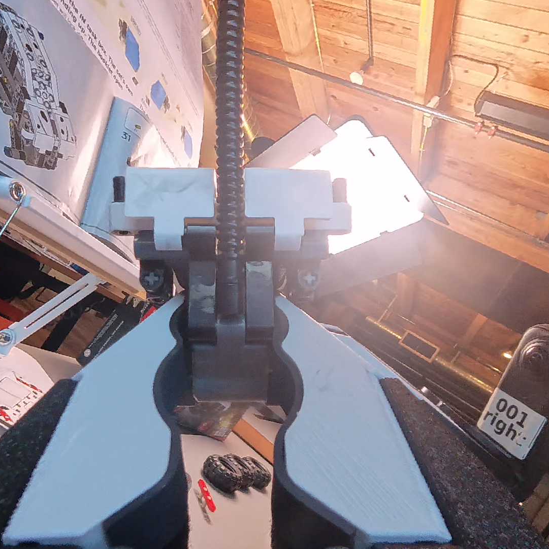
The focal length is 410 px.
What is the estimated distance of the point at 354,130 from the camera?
2.140 ft

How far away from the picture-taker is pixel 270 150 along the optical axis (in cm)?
64.8

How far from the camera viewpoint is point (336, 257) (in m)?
0.843

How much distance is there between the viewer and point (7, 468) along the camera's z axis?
0.212 ft

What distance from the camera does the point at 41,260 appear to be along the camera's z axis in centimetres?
170.7

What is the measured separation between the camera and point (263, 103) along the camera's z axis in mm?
5104

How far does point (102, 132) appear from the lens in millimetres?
355

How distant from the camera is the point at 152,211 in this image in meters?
0.114

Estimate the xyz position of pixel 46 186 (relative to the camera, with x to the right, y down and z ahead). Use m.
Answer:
(-0.161, -0.059, 0.289)

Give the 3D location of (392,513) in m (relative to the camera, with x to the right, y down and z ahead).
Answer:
(0.019, 0.039, 0.063)

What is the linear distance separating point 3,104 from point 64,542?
0.943 ft

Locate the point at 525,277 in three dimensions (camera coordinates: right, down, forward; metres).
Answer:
(2.329, 0.090, 4.108)

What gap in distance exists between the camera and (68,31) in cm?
31.3
